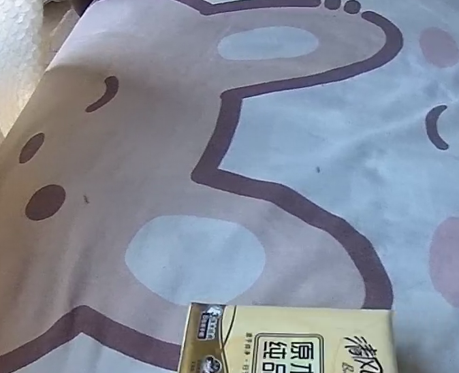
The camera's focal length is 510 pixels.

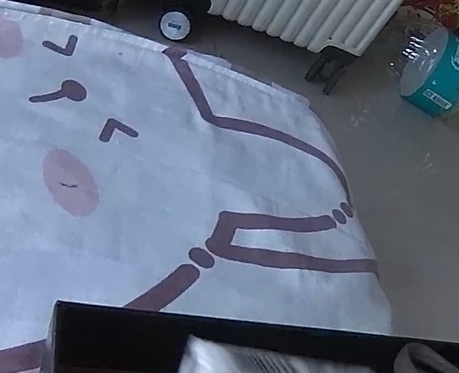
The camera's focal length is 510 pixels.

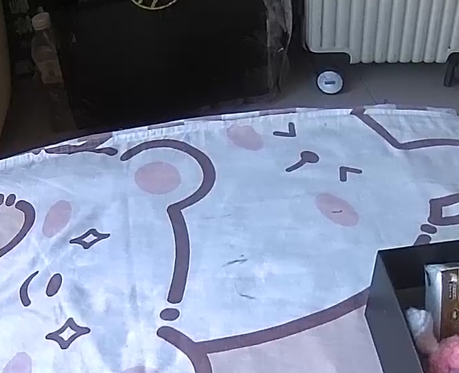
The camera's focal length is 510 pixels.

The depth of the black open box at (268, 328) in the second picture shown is 17.4 cm.
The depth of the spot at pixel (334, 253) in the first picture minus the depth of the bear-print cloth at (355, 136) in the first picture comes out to -4.6 cm.
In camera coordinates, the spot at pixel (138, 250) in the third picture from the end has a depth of 23.3 cm.
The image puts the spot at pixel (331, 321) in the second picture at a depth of 28.0 cm.
